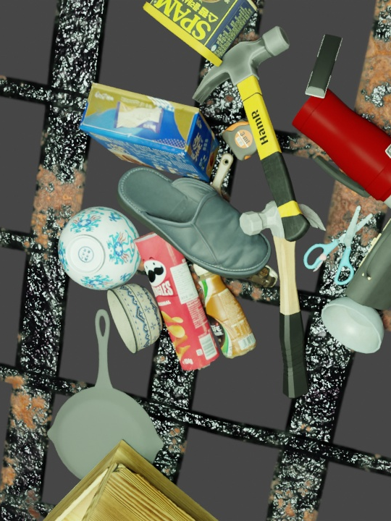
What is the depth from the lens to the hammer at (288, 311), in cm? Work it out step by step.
Opposite edges: (252, 211), (300, 396)
True size across the view ≈ 30.4 cm
Size in pixels = √((300 - 252)² + (396 - 211)²) = 191 px
Focal length ≈ 660 px
Depth = focal length × true size / size in pixels = 660 × 30.4 / 191 = 105.0 cm
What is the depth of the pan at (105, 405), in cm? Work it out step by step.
Opposite edges: (95, 316), (155, 459)
True size across the view ≈ 27.5 cm
Size in pixels = √((155 - 95)² + (459 - 316)²) = 155 px
Depth = focal length × true size / size in pixels = 660 × 27.5 / 155 = 117.1 cm
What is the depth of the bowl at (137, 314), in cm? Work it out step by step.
Opposite edges: (122, 285), (149, 345)
True size across the view ≈ 10.9 cm
Size in pixels = √((149 - 122)² + (345 - 285)²) = 66 px
Depth = focal length × true size / size in pixels = 660 × 10.9 / 66 = 109.0 cm
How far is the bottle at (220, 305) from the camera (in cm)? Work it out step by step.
Opposite edges: (196, 265), (234, 358)
True size across the view ≈ 16.5 cm
Size in pixels = √((234 - 196)² + (358 - 265)²) = 100 px
Depth = focal length × true size / size in pixels = 660 × 16.5 / 100 = 108.9 cm
